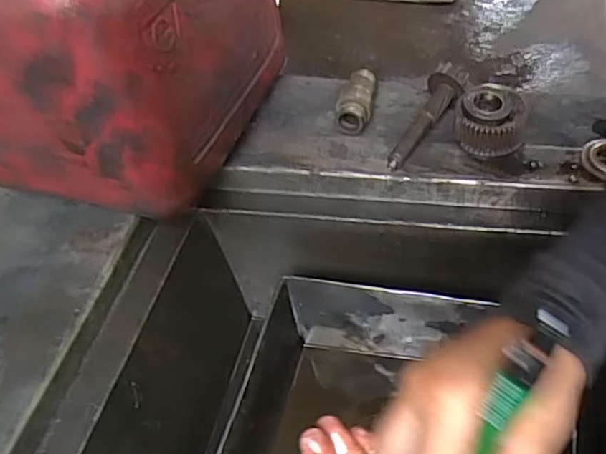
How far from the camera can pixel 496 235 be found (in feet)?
1.553

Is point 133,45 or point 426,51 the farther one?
point 426,51

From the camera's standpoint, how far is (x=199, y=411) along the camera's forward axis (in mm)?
558

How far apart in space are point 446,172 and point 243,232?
194 millimetres

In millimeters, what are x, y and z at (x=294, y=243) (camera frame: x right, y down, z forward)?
(-5, 17, 548)

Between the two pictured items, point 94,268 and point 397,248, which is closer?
point 94,268

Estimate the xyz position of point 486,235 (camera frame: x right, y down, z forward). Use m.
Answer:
(0.158, 0.007, 0.475)

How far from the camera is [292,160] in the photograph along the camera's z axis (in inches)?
20.62

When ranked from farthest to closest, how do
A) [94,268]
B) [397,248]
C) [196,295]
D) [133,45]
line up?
[196,295] → [397,248] → [94,268] → [133,45]

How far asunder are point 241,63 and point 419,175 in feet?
0.555

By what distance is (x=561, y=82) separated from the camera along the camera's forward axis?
2.473ft

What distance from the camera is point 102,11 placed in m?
0.361

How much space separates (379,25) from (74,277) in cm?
63.3

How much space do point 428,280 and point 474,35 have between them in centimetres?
47.0

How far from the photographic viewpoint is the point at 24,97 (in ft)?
1.325

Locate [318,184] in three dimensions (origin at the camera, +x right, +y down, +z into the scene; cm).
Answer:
(1.7, -3.6, 52.1)

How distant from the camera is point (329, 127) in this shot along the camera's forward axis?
0.550 m

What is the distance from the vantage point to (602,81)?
739 millimetres

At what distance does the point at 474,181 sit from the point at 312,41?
0.484m

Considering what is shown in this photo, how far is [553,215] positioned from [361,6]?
603 millimetres

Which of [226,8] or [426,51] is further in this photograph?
[426,51]

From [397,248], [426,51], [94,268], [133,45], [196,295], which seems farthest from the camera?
[426,51]

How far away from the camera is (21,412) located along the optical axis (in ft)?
1.308
